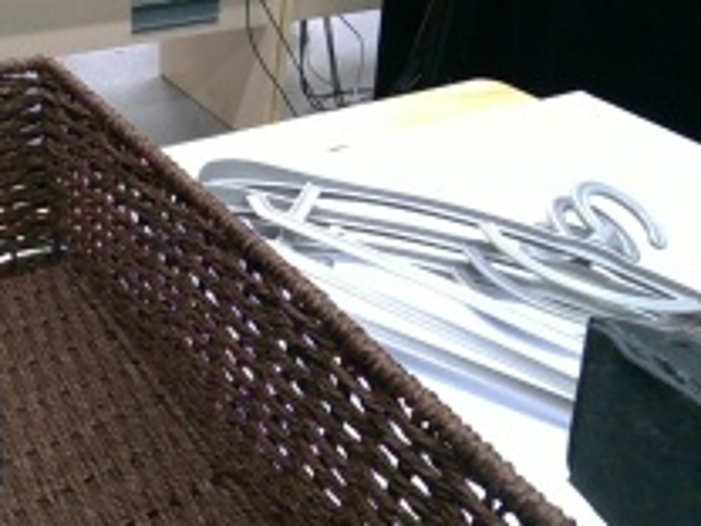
Query: How far away from the viewer does the basket wall seen at (254, 348) sit? A rough figure will do.
Result: Approximately 25 cm.
Query: From the basket wall seen at (254, 348), how far is the spot at (689, 193)? A rough figure will do.
Result: Estimated: 44 cm.
Query: Compare the depth of the spot at (689, 193) and the spot at (584, 450); which is closer to the camera?
Result: The spot at (584, 450) is nearer.
Query: does the spot at (288, 332) exceed 30 cm in distance from the camera
True or false?
Result: false
Query: What depth does the camera see the spot at (251, 298) at? A rough figure will do.
Result: Estimated at 24 cm.
Query: Depth reading at the spot at (85, 460)? A rough figure will do.
Result: I'd say 28 cm.
Query: What is the distance between the camera and the spot at (520, 163)? A rough figure will do.
Result: I'd estimate 59 cm.
